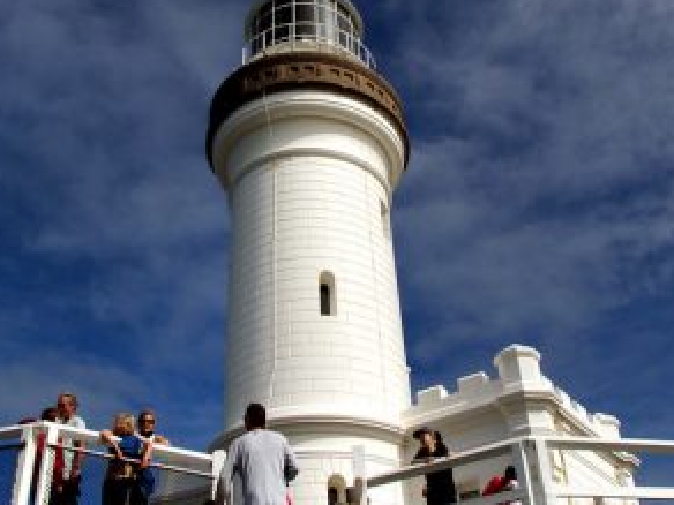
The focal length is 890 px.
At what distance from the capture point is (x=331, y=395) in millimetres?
15755

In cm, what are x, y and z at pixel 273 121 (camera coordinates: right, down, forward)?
(-130, -274, 1830)

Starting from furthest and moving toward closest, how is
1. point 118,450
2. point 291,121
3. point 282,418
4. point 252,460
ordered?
point 291,121
point 282,418
point 118,450
point 252,460

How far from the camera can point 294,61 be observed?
18.2 m

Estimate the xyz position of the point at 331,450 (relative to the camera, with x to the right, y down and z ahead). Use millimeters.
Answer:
(-77, 3295, 15255)

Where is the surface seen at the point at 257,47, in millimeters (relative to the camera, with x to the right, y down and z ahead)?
(-1869, -4852, 20715)

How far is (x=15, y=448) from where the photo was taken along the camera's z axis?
34.8ft

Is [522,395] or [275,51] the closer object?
[522,395]

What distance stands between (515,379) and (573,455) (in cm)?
222

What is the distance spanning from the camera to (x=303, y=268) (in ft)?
55.0

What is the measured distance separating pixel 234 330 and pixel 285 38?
7.22 metres

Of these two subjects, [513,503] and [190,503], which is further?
[190,503]

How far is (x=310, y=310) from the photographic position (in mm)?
16434

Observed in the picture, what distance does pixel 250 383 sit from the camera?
16.3 m

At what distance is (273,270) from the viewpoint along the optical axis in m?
16.9

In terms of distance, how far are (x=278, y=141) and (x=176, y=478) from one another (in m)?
6.77

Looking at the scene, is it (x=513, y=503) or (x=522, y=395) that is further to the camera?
(x=522, y=395)

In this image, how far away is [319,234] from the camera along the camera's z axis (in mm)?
17119

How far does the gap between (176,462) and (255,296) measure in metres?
4.64

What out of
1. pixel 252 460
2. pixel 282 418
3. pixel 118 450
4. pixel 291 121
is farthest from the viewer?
pixel 291 121

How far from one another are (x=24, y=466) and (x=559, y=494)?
6081 mm

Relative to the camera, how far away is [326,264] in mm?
16864

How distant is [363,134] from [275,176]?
7.47 feet
